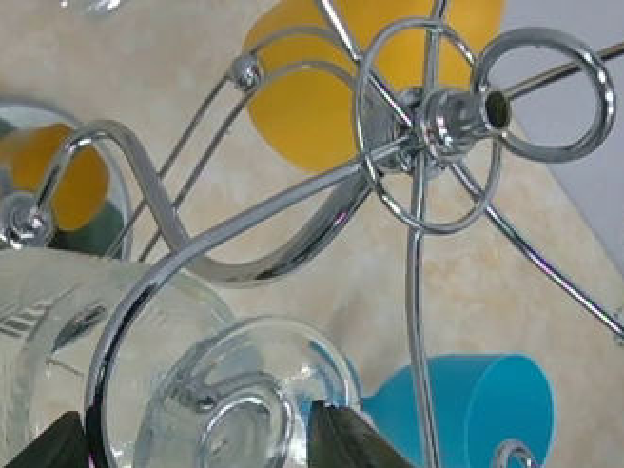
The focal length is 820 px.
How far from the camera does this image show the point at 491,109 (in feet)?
0.69

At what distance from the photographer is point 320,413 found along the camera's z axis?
14.2 cm

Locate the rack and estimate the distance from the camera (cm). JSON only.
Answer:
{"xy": [432, 120], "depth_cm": 21.5}

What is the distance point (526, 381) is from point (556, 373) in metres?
0.30

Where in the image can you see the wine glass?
[234,451]

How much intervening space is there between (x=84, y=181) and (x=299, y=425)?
34.9 cm

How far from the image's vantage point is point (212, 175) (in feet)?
1.84

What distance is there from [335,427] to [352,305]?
505 millimetres

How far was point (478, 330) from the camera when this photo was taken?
728mm

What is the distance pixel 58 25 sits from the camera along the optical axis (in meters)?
0.50

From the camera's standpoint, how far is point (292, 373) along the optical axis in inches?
6.41

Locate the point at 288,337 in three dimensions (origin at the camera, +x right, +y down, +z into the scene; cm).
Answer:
(-0.5, 2.1, 16.3)

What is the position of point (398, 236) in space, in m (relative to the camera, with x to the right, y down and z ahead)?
(0.066, 0.004, 0.672)

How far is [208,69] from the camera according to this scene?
567 mm

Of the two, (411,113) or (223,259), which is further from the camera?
(223,259)

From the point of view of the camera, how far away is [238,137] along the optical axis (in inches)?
22.78

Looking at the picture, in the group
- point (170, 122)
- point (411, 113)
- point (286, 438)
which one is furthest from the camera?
point (170, 122)

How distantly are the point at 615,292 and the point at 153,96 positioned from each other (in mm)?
541
